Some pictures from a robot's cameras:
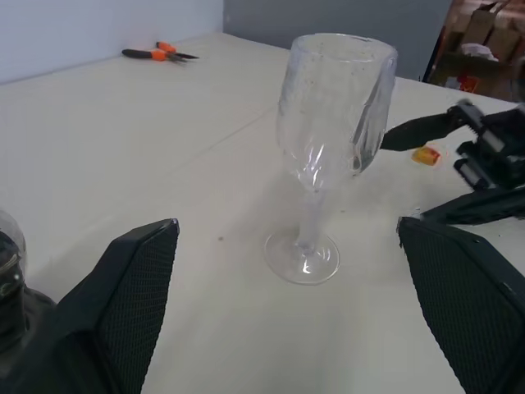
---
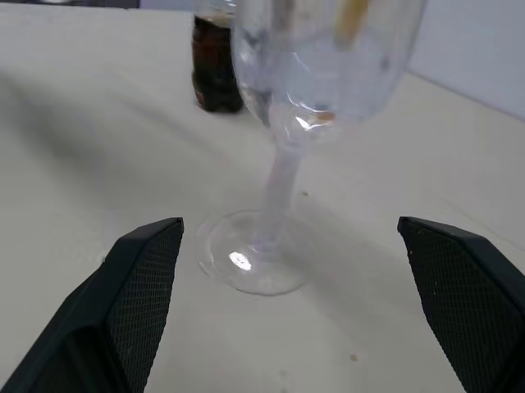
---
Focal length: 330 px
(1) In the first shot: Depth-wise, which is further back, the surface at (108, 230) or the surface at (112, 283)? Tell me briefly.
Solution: I think the surface at (108, 230).
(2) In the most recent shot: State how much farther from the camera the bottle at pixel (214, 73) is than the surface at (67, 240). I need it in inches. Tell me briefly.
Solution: Something like 5.0 inches.
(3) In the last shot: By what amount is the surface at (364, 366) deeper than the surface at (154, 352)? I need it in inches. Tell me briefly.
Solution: 3.3 inches.
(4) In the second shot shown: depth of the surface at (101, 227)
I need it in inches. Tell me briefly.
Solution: That's 8.0 inches.
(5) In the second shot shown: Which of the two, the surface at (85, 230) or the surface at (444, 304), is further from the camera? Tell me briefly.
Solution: The surface at (85, 230) is the farther one.
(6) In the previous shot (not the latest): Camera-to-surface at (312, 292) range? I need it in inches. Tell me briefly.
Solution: About 10.1 inches from the camera.
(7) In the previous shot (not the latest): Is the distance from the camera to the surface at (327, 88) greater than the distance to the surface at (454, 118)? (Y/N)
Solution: N.
